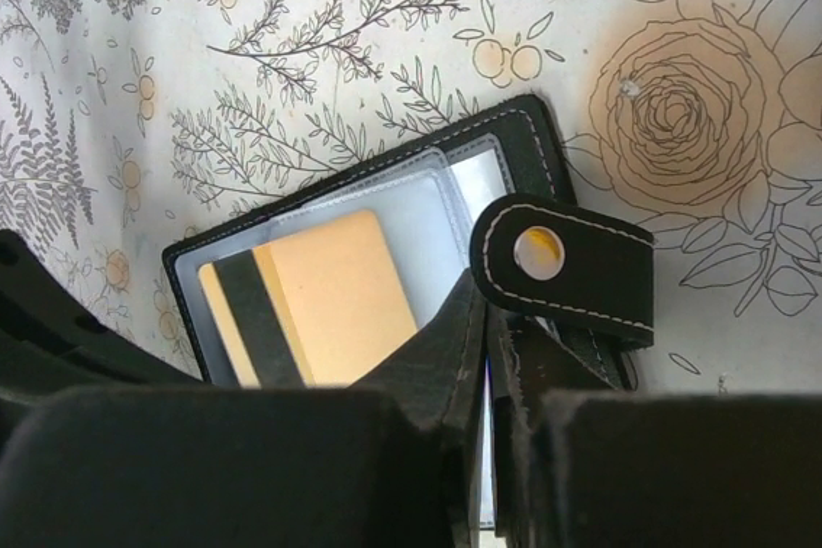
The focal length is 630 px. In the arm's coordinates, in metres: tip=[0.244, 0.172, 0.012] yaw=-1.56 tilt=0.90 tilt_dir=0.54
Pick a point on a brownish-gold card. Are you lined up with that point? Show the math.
Brownish-gold card: pixel (308, 305)
Where the gripper would land if it went straight down: (510, 275)
Gap right in the picture ≈ -0.062 m
Gap up in the picture ≈ -0.013 m
Picture right, in the arm's axes = (cos(yaw), sin(yaw)) = (cos(-1.56), sin(-1.56)) = (0.011, -1.000)
Picture up, in the arm's axes = (-sin(yaw), cos(yaw)) = (1.000, 0.011)
Move = gap right × picture right + gap up × picture up = -0.062 × (0.011, -1.000) + (-0.013) × (1.000, 0.011) = (-0.014, 0.062) m
New position = tip + move = (0.244, 0.172) + (-0.014, 0.062) = (0.230, 0.234) m
Length of the move = √((-0.014)² + 0.062²) = 0.064 m
Lined up (within 0.02 m)? 0.064 ≥ 0.02, so no
